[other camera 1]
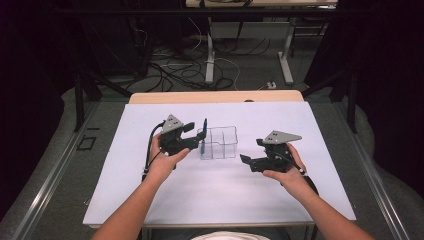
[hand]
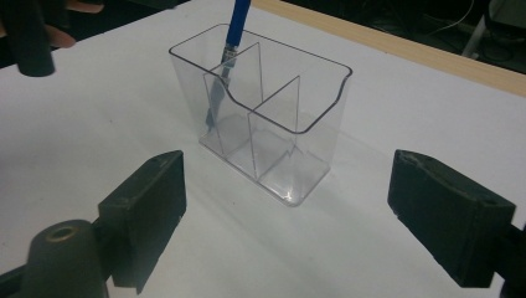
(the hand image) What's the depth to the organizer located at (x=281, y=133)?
Roughly 16.8 centimeters from the viewpoint.

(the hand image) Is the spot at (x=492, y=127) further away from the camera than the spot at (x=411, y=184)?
yes

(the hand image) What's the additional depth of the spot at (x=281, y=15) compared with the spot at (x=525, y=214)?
About 31.6 centimeters further away.

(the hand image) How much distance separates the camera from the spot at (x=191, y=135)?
Looks like 28.9 centimeters.

